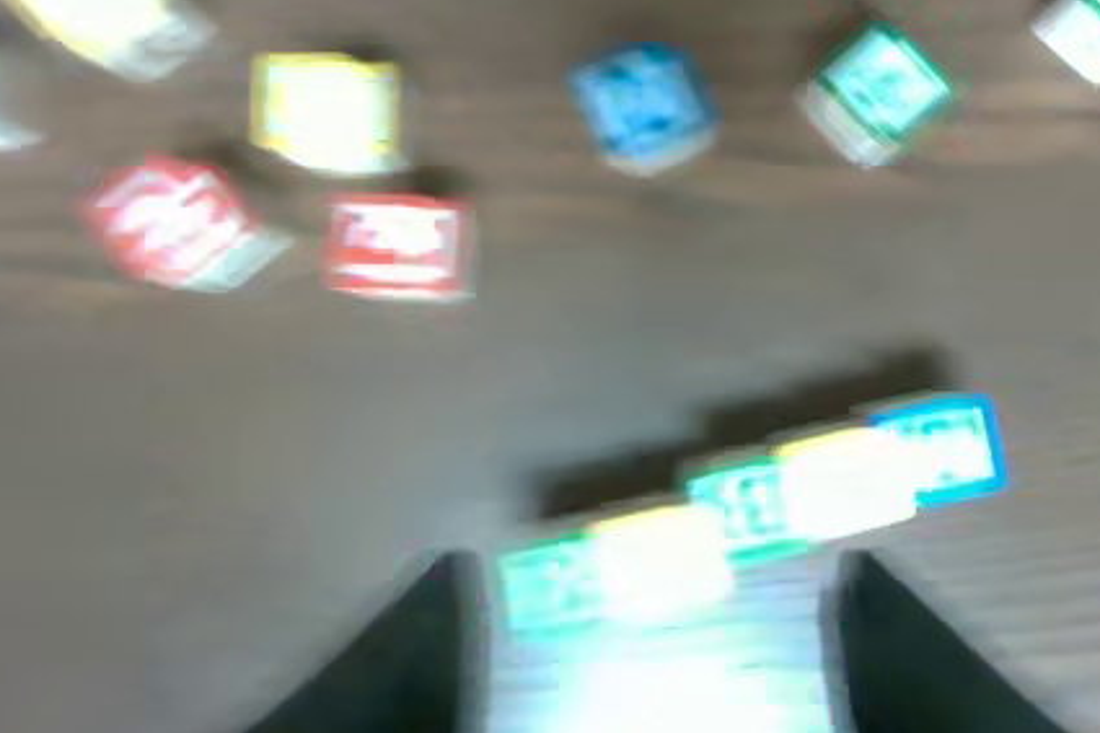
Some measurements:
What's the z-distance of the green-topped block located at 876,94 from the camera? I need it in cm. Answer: 26.5 cm
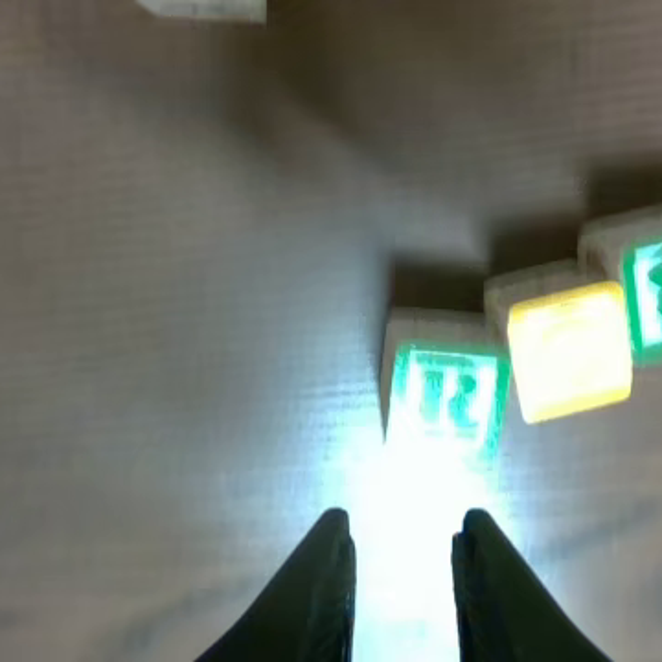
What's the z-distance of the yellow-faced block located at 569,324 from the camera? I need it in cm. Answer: 14.7 cm
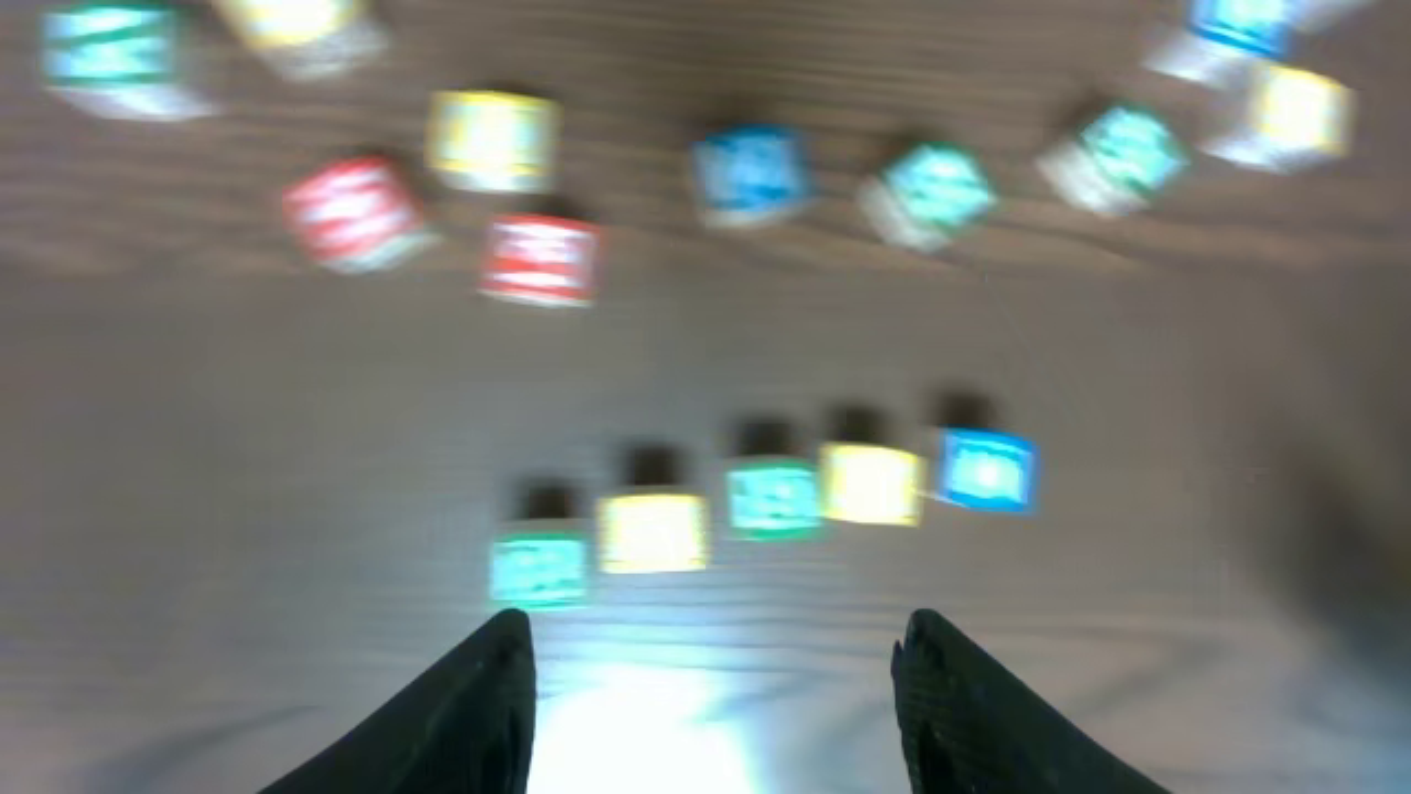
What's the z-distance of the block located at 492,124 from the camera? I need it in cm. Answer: 26.8 cm
